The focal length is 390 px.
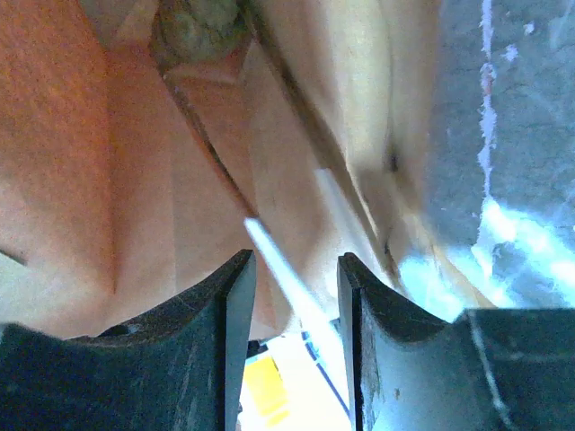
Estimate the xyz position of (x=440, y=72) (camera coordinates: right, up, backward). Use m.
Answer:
(0.059, 0.055, -0.146)

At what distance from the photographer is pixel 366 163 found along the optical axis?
0.615 feet

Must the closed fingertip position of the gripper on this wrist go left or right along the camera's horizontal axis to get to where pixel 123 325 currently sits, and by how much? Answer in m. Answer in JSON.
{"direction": "left", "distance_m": 0.037}

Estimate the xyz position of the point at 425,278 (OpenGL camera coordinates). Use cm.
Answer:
(7.5, -3.4, -20.6)

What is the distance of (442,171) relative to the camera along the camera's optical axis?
0.165 meters

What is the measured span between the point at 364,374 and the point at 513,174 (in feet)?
0.311

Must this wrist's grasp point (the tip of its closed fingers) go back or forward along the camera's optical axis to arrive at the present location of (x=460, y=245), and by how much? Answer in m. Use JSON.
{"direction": "forward", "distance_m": 0.022}

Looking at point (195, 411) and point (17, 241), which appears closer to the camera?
point (195, 411)

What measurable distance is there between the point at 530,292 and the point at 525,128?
64 mm

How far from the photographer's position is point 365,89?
16.6cm

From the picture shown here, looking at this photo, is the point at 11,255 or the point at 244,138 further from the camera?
the point at 244,138

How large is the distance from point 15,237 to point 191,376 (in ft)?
0.473

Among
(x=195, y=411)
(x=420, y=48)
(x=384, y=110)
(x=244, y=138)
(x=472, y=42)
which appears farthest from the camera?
(x=244, y=138)

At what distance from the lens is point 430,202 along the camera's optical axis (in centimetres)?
17.9

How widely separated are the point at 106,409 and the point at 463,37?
14.5cm

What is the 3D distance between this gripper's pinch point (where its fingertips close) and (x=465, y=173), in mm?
77

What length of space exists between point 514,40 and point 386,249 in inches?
4.94

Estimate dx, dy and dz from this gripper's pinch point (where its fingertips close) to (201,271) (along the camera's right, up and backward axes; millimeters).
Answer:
(-55, -16, -87)

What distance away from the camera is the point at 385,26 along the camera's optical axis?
15.2 cm

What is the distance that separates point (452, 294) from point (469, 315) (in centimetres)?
17.1

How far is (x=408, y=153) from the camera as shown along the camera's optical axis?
0.584 ft

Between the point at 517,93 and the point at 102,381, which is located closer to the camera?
the point at 102,381

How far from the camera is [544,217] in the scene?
0.126m

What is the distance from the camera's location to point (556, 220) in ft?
0.404

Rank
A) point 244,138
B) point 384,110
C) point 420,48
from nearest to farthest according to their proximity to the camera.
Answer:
point 420,48 < point 384,110 < point 244,138

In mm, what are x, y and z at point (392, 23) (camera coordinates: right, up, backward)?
(42, 76, -151)

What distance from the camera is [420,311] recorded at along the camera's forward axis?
0.281ft
